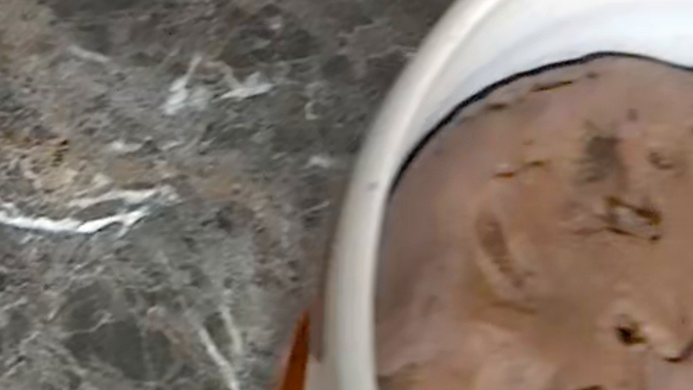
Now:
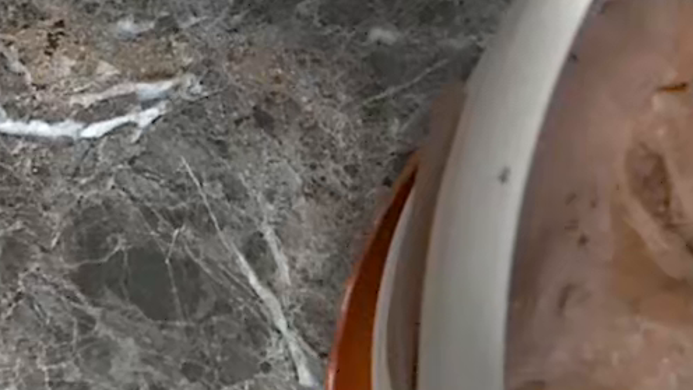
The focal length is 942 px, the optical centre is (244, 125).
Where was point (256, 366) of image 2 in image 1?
out of view
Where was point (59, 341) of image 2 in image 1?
out of view
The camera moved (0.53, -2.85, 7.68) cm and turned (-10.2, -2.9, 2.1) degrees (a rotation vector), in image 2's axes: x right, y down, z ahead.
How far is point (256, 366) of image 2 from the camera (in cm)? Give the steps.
Match in image 1: out of view, so can't triangulate
Depth by eye: about 27.6 cm
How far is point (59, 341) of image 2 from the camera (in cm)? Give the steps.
Match in image 1: out of view, so can't triangulate
Depth by eye: about 28.1 cm
